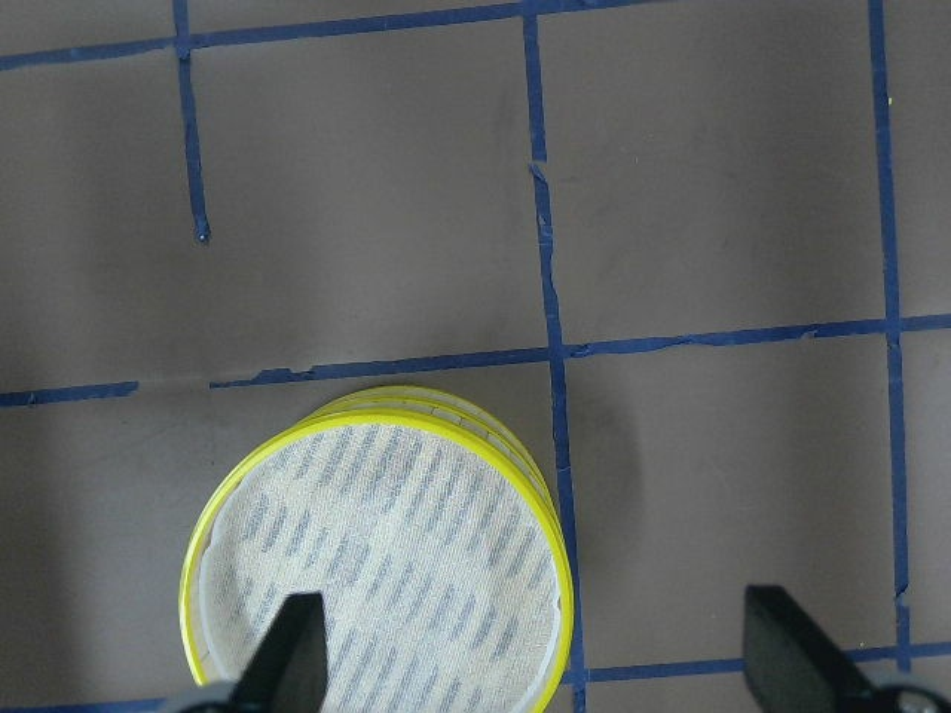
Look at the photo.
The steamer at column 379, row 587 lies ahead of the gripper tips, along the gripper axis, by 9.7 inches.
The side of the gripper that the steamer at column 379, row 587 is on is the left.
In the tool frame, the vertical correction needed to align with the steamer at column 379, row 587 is 4.3 inches down.
